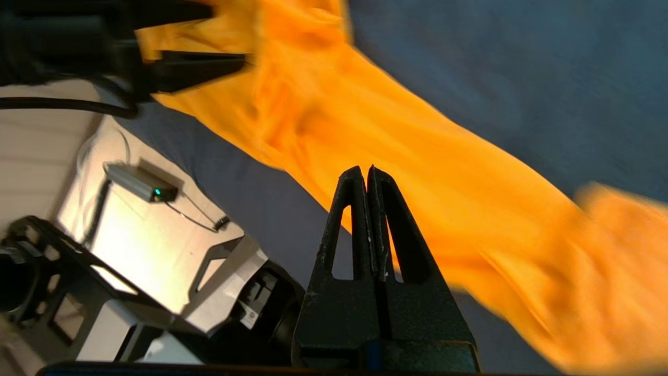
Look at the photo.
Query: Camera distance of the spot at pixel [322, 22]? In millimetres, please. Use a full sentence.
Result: Seen from the camera, the spot at pixel [322, 22] lies at a depth of 300 mm.
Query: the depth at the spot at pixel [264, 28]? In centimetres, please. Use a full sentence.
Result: The spot at pixel [264, 28] appears at a camera distance of 32.0 cm.
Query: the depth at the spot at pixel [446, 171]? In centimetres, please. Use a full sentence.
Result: From where the picture was taken, the spot at pixel [446, 171] is about 26.3 cm away.
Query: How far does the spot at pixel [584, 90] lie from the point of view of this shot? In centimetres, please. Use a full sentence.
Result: The z-distance from the camera to the spot at pixel [584, 90] is 23.5 cm.
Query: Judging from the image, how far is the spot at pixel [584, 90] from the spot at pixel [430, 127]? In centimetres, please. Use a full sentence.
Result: As the crow flies, the spot at pixel [584, 90] to the spot at pixel [430, 127] is 10.7 cm.
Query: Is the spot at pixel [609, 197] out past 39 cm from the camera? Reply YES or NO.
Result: NO
